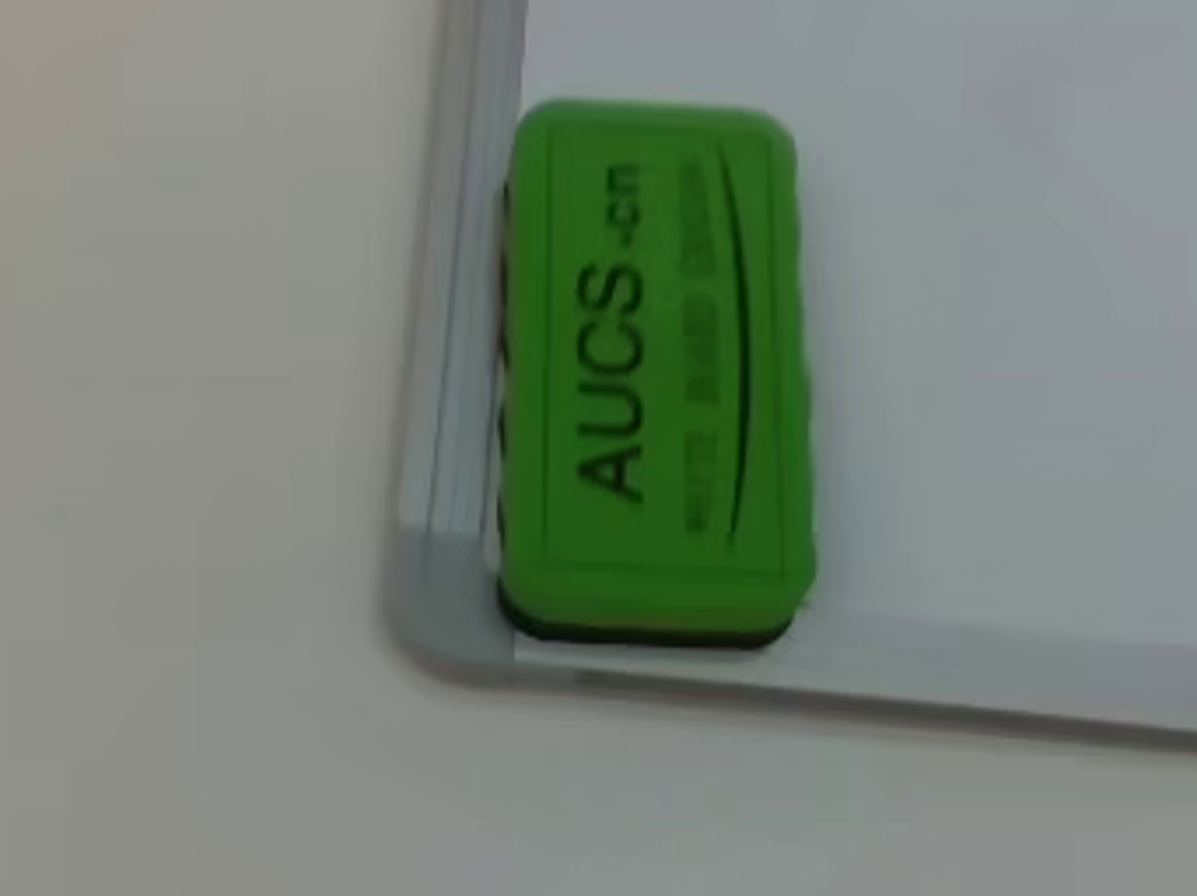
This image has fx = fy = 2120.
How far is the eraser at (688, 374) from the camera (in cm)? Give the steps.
Real span: about 5.9 cm
Endpoints: (502, 374), (806, 374)
Span in the image = 806 - 502 = 304 px
Distance from the camera = focal length * real span / span in the image = 2120 * 5.9 / 304 = 41.1 cm
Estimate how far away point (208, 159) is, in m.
0.451
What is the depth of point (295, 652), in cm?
40.5
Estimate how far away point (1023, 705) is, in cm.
41.1
